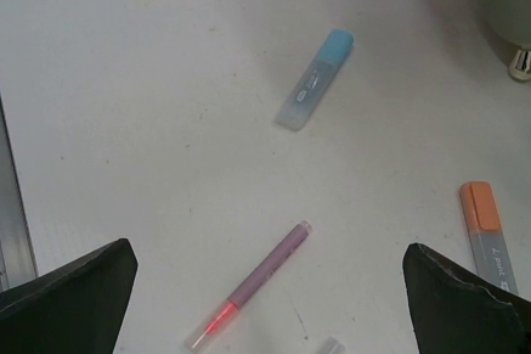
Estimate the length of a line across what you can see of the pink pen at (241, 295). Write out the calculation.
Actual size ≈ 12.1 cm
Endpoints: (190, 349), (309, 225)
Size in the image = √((309 - 190)² + (349 - 225)²) = 172 px
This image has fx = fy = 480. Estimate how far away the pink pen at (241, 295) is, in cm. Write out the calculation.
Depth = focal length × actual size / size in the image = 480 × 12.1 / 172 = 33.8 cm
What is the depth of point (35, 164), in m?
0.38
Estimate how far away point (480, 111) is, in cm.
42.3
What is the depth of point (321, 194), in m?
0.38
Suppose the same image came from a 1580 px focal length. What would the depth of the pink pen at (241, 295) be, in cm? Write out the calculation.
Depth = focal length × actual size / size in the image = 1580 × 12.1 / 172 = 111.2 cm
